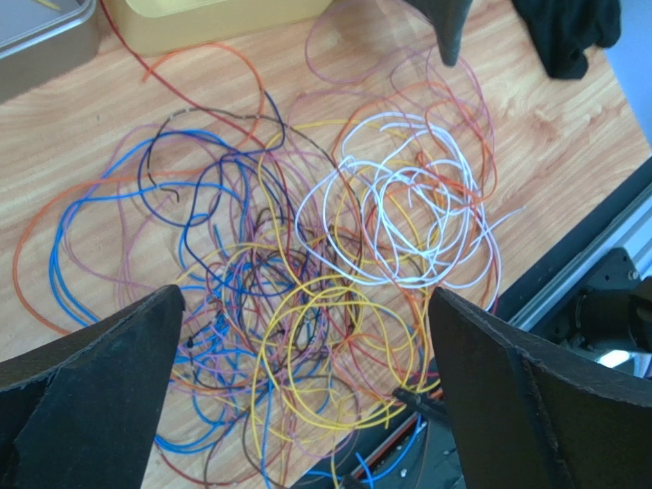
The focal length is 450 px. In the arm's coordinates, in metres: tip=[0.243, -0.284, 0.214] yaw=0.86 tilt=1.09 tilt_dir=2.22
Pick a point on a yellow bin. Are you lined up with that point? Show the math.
Yellow bin: pixel (170, 19)
Going straight down, the gripper lands at: (205, 311)
Gap right in the image ≈ -0.043 m
Gap up in the image ≈ 0.189 m
Image right, in the arm's axes = (cos(yaw), sin(yaw)) = (cos(0.86), sin(0.86)) = (0.652, 0.758)
Image up, in the arm's axes = (-sin(yaw), cos(yaw)) = (-0.758, 0.652)
Move = gap right × image right + gap up × image up = -0.043 × (0.652, 0.758) + 0.189 × (-0.758, 0.652) = (-0.171, 0.091) m
Target = tip + move = (0.243, -0.284) + (-0.171, 0.091) = (0.072, -0.193) m
Length of the move = √((-0.171)² + 0.091²) = 0.194 m
Lined up (within 0.02 m)? 0.194 ≥ 0.02, so no
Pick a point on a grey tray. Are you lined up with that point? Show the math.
Grey tray: pixel (15, 42)
Going straight down, the gripper lands at: (205, 311)
Gap right in the image ≈ -0.126 m
Gap up in the image ≈ 0.148 m
Image right, in the arm's axes = (cos(yaw), sin(yaw)) = (cos(0.86), sin(0.86)) = (0.652, 0.758)
Image up, in the arm's axes = (-sin(yaw), cos(yaw)) = (-0.758, 0.652)
Move = gap right × image right + gap up × image up = -0.126 × (0.652, 0.758) + 0.148 × (-0.758, 0.652) = (-0.194, 0.001) m
Target = tip + move = (0.243, -0.284) + (-0.194, 0.001) = (0.049, -0.283) m
Length of the move = √((-0.194)² + 0.001²) = 0.194 m
Lined up (within 0.02 m)? 0.194 ≥ 0.02, so no
